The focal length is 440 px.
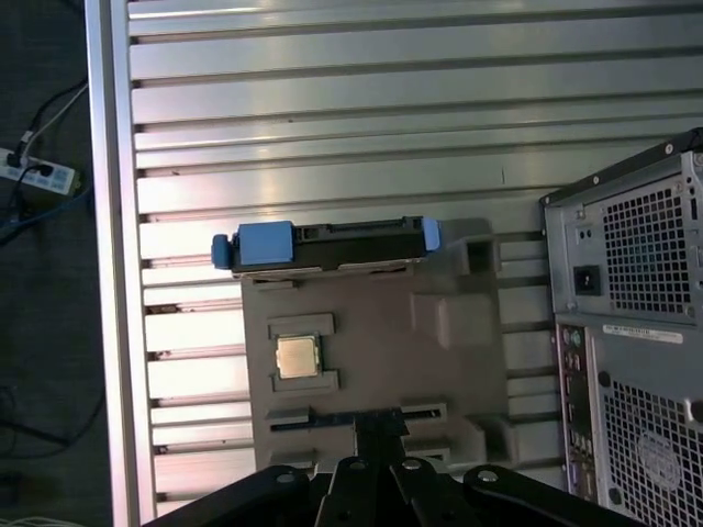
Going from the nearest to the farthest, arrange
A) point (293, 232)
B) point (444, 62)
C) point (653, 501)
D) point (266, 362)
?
point (293, 232) < point (653, 501) < point (266, 362) < point (444, 62)

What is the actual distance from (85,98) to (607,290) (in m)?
1.400

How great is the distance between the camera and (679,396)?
238 millimetres

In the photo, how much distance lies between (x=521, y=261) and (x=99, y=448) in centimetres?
126.6

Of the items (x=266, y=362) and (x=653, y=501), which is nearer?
(x=653, y=501)

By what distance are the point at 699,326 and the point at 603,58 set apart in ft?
0.941

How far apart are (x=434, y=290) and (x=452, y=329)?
0.469 ft

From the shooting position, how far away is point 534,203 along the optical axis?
1.263 feet

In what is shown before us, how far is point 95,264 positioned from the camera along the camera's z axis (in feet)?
3.941

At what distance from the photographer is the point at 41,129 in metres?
1.216

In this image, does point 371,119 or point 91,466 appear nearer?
point 371,119

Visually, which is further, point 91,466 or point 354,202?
point 91,466

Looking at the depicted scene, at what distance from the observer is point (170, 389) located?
1.222ft

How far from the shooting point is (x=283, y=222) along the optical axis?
0.720ft

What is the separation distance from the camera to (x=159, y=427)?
0.372m

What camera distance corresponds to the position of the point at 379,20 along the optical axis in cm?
38.9

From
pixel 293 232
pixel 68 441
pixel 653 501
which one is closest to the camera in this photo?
pixel 293 232

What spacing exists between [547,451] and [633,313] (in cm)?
15.7

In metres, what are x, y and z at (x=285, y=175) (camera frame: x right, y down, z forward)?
(-0.057, -0.083, 0.382)

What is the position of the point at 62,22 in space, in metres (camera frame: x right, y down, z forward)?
(-0.823, -0.709, 1.231)

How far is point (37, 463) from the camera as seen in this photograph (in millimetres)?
1180

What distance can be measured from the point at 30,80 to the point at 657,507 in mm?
1609

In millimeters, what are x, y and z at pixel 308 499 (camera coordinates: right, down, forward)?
(-10, 56, 105)
